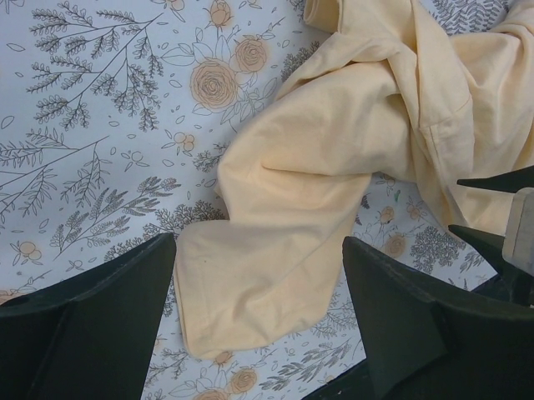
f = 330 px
**Question:** Robot, how far are your fingertips from the bare floral table covering?
**Answer:** 171 mm

**Question:** Straight-line distance, gripper fingertips to the cloth near (409,102)?
**Answer:** 205 mm

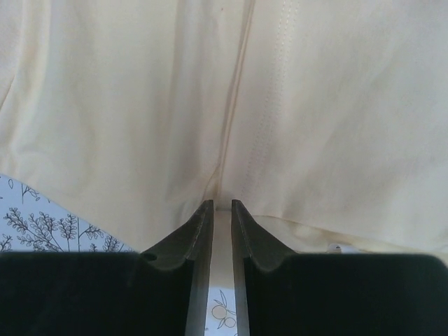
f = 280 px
**Question:** Robot, how far are your fingertips from the cloth near (301,110)?
**Answer:** 67 mm

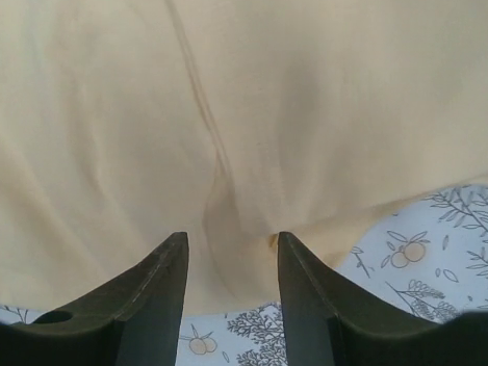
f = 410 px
**Question:** Robot, how far are your fingertips from the cloth near (113,93)?
**Answer:** 83 mm

